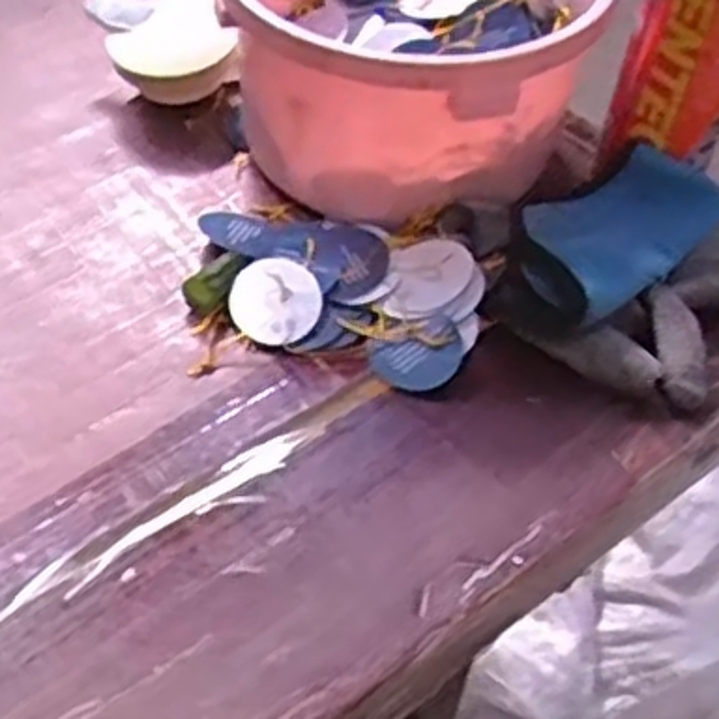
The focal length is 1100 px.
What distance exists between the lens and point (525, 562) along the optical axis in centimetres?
52.7

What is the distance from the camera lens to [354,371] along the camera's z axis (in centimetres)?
58.8

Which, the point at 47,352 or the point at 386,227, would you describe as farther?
the point at 386,227

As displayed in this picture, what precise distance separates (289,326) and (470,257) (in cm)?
10.8

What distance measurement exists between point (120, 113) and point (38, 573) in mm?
350

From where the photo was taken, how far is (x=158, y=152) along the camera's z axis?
2.302 ft

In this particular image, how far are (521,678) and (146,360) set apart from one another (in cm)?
46.9

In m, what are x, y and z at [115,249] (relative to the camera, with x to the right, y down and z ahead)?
(-0.144, -0.064, 0.635)

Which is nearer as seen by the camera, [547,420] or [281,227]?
[547,420]

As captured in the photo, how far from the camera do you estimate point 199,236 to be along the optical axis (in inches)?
25.07

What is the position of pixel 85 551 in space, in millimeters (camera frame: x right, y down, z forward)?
(-128, 90, 508)

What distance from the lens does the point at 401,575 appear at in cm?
51.9

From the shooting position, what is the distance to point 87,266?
24.75 inches

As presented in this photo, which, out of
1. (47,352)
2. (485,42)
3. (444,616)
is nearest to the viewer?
(444,616)

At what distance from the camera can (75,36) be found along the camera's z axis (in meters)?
0.763

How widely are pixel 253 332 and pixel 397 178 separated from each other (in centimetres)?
11.7

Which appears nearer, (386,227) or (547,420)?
(547,420)

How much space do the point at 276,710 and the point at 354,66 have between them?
12.37 inches

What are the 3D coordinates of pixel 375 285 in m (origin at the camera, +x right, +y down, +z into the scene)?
(0.009, -0.041, 0.611)

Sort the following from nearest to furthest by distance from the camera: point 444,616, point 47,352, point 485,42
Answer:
point 444,616, point 47,352, point 485,42

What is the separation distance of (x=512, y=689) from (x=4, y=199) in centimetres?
54.5

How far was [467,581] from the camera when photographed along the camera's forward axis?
1.686 ft

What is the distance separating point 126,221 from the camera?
25.44 inches
